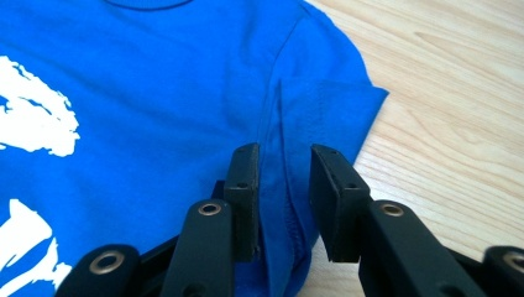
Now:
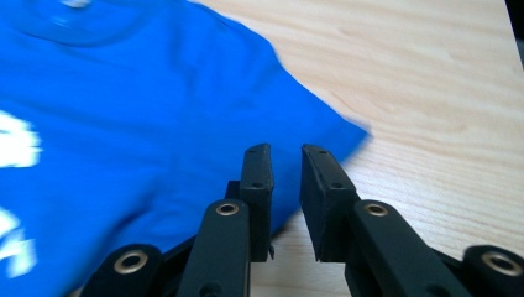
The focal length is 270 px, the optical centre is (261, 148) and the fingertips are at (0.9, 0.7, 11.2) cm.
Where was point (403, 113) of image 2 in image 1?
[484, 146]
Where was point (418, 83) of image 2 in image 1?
[499, 110]
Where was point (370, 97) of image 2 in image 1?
[448, 119]
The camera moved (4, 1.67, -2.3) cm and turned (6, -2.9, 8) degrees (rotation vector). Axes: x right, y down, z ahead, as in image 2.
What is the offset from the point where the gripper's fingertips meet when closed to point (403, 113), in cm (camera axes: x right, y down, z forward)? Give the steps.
In image 1: (484, 146)
Lens distortion: small
Without the rotation = (484, 146) rotated by (-6, 2.9, -8) degrees = (507, 141)
Disparity in x = 507 - 403 = 104 px
Pixels from centre = 507 - 261 = 246 px
Depth = (focal length * move right - pixels from centre * move ahead) / disparity = (270 * 4 - 246 * (-2.3)) / 104 = (1080 - (-565.8)) / 104 = 1645.8 / 104 = 15.8 cm
Right of the camera = (x - centre x) * depth / focal length = (403 - 261) * 15.8 / 270 = 8.3 cm
Down from the camera = (y - centre y) * depth / focal length = (113 - 148) * 15.8 / 270 = -2.0 cm
Offset = (right, down, depth) - fingertips = (8.3, -2.0, 15.8) - (0.9, 0.7, 11.2) = (7.4, -2.7, 4.6) cm
Would closing now pinch that exact spot? no
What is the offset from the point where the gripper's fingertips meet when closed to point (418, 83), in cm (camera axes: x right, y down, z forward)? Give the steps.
In image 1: (499, 110)
Lens distortion: small
Without the rotation = (499, 110) rotated by (-6, 2.9, -8) degrees = (514, 103)
Disparity in x = 514 - 418 = 96 px
Pixels from centre = 514 - 261 = 253 px
Depth = (focal length * move right - pixels from centre * move ahead) / disparity = (270 * 4 - 253 * (-2.3)) / 96 = (1080 - (-581.9)) / 96 = 1661.9 / 96 = 17.3 cm
Right of the camera = (x - centre x) * depth / focal length = (418 - 261) * 17.3 / 270 = 10.1 cm
Down from the camera = (y - centre y) * depth / focal length = (83 - 148) * 17.3 / 270 = -4.2 cm
Offset = (right, down, depth) - fingertips = (10.1, -4.2, 17.3) - (0.9, 0.7, 11.2) = (9.2, -4.9, 6.1) cm
Would closing now pinch that exact spot? no
